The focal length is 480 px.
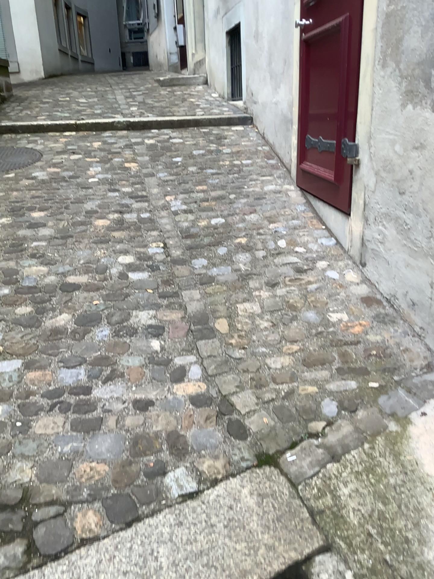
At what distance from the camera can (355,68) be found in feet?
7.19

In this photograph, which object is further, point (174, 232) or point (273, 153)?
point (273, 153)

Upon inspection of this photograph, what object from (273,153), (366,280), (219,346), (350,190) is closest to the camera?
(219,346)

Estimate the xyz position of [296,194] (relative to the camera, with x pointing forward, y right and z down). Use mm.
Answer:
(3125, 520, -576)

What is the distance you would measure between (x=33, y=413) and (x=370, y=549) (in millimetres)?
1080

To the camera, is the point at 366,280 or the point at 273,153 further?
the point at 273,153

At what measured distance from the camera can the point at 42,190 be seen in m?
3.22

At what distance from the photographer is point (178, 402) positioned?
1646 millimetres

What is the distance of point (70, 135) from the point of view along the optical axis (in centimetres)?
431

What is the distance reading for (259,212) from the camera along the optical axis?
2.89m

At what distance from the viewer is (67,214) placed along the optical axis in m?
2.89

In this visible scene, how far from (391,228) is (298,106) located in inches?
57.0

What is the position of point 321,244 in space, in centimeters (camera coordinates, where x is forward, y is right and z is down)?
(252, 55, -20)

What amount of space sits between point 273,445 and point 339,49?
1.87 metres

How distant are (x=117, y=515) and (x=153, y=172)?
8.87 ft

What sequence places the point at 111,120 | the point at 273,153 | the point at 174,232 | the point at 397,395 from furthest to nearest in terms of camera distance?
the point at 111,120, the point at 273,153, the point at 174,232, the point at 397,395

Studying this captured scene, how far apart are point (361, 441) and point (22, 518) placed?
3.23ft

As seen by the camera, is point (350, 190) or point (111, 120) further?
point (111, 120)

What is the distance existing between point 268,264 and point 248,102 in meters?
2.91

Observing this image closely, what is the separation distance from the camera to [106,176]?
136 inches

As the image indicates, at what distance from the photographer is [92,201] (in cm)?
307

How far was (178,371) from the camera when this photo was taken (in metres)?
1.78

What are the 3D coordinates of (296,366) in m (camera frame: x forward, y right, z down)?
(1.77, 0.29, 0.31)
